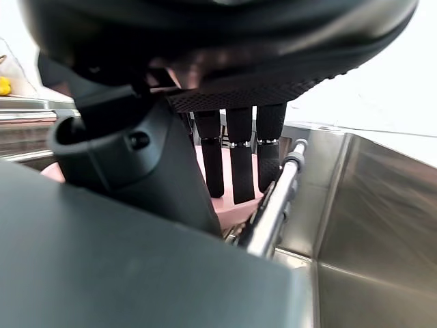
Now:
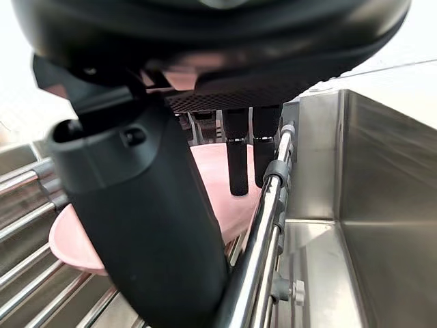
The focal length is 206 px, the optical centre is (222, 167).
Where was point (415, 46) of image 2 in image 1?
[411, 123]
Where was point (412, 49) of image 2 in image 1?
[408, 124]
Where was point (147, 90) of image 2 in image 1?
on the gripper
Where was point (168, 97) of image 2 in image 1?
on the gripper
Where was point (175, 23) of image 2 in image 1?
on the gripper
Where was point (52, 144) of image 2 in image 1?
on the gripper
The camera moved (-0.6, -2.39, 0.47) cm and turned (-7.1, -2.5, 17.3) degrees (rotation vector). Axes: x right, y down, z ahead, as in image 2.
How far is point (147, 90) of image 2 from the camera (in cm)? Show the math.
Same point in image 1: it moves with the camera, so can't triangulate
Depth by eye ≈ 5.8 cm
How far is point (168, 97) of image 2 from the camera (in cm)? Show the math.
Same point in image 1: it moves with the camera, so can't triangulate
Depth by eye ≈ 6.5 cm
